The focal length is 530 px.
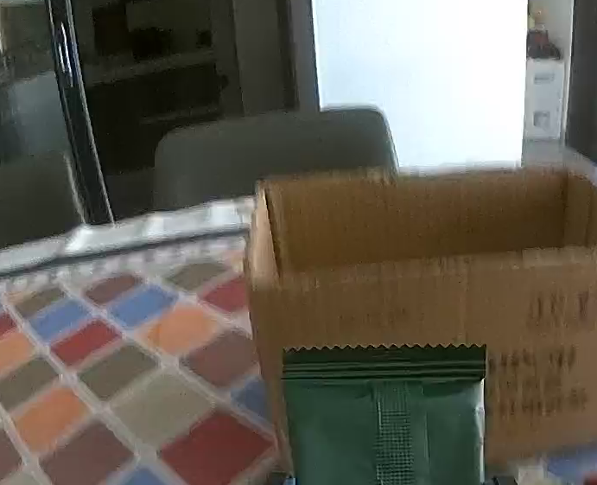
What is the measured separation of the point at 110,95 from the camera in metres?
3.33

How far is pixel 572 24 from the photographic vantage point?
10.026 feet

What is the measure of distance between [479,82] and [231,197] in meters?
0.97

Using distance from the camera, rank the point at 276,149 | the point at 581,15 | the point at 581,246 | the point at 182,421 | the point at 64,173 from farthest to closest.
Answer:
1. the point at 581,15
2. the point at 64,173
3. the point at 276,149
4. the point at 182,421
5. the point at 581,246

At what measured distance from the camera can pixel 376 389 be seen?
121mm

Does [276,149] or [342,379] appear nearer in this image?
[342,379]

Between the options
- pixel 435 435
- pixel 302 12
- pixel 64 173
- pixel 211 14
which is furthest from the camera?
pixel 211 14

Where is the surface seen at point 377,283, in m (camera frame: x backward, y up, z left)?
(-0.237, -0.018, -0.036)

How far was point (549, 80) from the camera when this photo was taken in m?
3.31

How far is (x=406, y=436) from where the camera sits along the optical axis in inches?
4.46

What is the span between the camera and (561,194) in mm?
365

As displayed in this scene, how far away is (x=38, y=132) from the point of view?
9.828 feet

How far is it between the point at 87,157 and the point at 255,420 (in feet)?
4.85

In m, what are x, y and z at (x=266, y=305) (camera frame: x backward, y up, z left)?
(-0.244, -0.029, 0.015)

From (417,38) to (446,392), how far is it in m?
1.45

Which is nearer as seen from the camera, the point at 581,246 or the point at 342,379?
the point at 342,379

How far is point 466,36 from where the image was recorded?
4.563 feet

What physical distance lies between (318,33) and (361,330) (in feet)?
4.26

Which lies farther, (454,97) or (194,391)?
(454,97)

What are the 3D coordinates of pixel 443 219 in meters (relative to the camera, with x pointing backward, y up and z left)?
(-0.378, 0.019, -0.104)

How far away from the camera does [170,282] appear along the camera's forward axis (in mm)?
595

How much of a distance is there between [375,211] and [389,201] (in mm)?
12

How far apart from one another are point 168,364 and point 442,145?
126.8 centimetres
